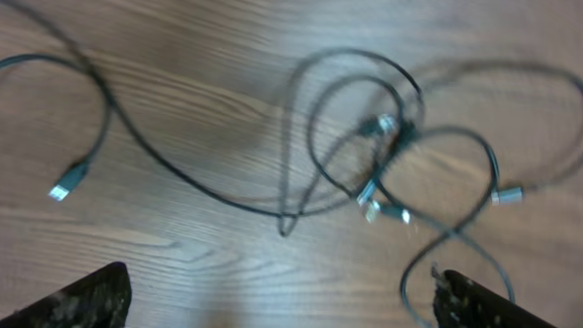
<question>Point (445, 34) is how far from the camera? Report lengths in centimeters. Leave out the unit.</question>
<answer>30.0</answer>
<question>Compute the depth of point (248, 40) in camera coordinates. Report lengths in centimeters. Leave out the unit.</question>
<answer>28.5</answer>
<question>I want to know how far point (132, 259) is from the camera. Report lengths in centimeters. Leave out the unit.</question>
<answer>33.5</answer>
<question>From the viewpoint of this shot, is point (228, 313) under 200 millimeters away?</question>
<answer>no</answer>
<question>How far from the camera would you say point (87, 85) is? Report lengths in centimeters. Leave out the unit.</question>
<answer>28.1</answer>
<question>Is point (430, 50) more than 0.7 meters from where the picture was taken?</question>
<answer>no</answer>
